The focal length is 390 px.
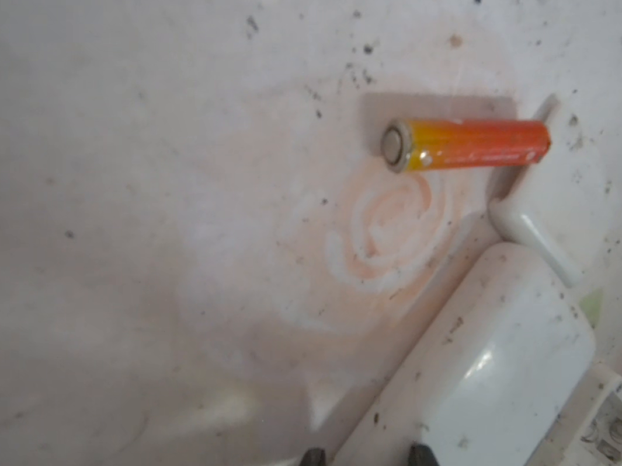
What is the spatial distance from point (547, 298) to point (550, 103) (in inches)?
1.92

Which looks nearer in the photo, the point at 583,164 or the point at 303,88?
the point at 303,88

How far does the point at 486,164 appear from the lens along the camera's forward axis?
86 mm

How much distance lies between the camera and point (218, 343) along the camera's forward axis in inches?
3.34

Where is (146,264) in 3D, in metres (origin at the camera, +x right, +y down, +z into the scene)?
(-0.029, 0.005, 0.076)

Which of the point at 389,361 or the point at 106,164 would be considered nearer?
the point at 106,164

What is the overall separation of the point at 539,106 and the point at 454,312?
0.056m

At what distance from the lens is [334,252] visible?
8.8 centimetres

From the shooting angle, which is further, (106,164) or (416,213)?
(416,213)

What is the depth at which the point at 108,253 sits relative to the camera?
73 millimetres

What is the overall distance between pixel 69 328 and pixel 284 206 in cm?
4.2

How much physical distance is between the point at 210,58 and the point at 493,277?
0.248 feet

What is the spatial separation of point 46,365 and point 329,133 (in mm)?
64

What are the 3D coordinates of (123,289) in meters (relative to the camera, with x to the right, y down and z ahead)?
(-0.033, 0.010, 0.076)

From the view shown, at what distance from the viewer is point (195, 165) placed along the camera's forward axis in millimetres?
74

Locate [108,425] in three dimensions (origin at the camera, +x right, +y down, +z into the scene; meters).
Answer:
(-0.038, 0.035, 0.082)

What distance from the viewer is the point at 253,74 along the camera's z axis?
7.2 cm

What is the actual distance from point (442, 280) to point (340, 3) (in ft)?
0.214

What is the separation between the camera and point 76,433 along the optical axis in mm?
81

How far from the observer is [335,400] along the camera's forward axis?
100mm

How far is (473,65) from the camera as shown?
8.7 cm
